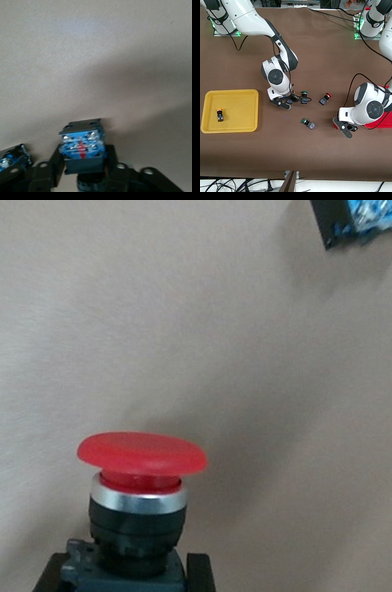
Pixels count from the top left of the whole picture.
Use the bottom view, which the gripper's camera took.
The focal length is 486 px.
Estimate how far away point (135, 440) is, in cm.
15.2
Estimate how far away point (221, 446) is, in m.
0.21
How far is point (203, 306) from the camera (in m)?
0.20
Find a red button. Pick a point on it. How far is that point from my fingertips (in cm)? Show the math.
Where the fingertips would meet: at (127, 581), depth ≈ 16.4 cm
Red button: at (140, 456), depth ≈ 13.6 cm
Ahead = object depth - fingertip depth = 13.6 - 16.4 = -2.8 cm
Right of the fingertips ≈ 0.5 cm
Down from the fingertips ≈ -4.6 cm
Distance = √(ahead² + right² + down²) = √((-2.8)² + 0.5² + (-4.6)²) = 5.4 cm
